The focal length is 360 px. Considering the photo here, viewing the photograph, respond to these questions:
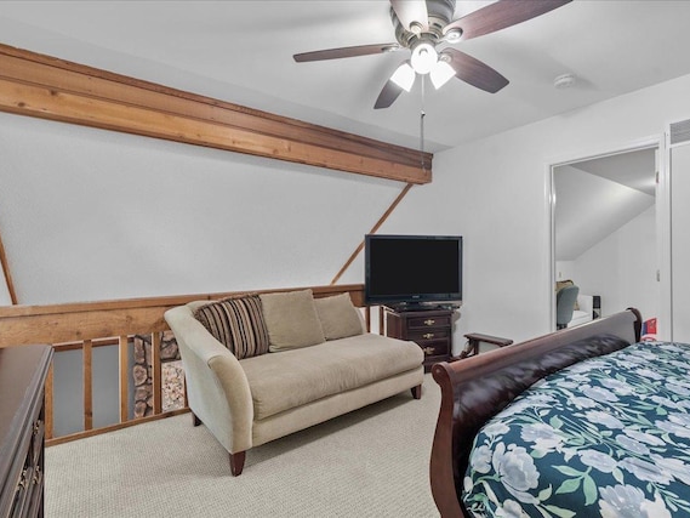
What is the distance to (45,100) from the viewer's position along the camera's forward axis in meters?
2.27

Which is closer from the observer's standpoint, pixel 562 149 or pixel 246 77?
pixel 246 77

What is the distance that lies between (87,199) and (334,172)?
2.15 metres

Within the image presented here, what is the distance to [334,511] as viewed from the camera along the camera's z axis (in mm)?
1706

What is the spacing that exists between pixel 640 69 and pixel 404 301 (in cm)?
261

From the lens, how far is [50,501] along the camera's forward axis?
1811mm

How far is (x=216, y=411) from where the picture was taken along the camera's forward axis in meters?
2.14

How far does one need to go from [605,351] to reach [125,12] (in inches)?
119

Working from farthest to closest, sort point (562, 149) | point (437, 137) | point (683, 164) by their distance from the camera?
1. point (437, 137)
2. point (562, 149)
3. point (683, 164)

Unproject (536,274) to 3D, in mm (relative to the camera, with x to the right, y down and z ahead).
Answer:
(1817, 149, 3382)

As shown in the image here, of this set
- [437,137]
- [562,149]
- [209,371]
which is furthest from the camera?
[437,137]

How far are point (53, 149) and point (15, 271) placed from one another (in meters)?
1.25

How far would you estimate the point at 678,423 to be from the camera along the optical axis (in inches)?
42.3

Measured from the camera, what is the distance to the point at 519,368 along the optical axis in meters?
1.40

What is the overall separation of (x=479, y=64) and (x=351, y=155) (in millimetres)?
1951

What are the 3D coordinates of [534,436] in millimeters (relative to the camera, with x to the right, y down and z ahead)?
(523, 489, 987)

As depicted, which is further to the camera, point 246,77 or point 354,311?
point 354,311

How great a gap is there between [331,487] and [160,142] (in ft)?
8.72

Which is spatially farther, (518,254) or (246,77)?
(518,254)

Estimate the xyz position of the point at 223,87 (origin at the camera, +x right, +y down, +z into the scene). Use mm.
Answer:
(-875, -1241, 2683)

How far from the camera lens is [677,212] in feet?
8.32

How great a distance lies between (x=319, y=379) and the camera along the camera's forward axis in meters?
2.33

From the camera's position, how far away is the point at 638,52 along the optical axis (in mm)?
2197
